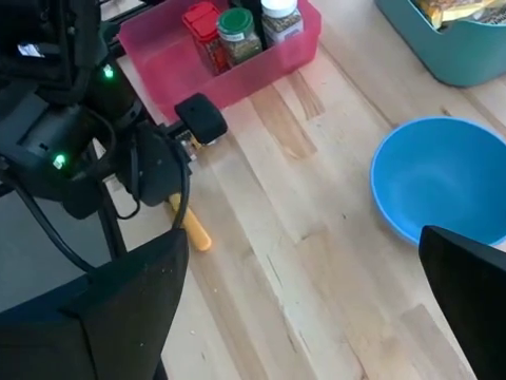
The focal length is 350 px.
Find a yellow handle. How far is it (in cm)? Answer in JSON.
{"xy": [198, 235], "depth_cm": 41.5}
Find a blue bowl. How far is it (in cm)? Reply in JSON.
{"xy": [448, 175], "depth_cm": 40.1}
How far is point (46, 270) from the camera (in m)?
1.317
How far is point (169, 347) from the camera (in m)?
0.374
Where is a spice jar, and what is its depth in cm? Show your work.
Pixel: (240, 38)
Endpoints: (222, 40), (254, 30)
Span in the image = sqrt((254 - 222)**2 + (40 - 30)**2) = 34 px
Real span ~ 4.1 cm
Distance = focal length * real span / span in the image = 350 * 4.1 / 34 = 42.2 cm
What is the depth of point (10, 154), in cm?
22.5
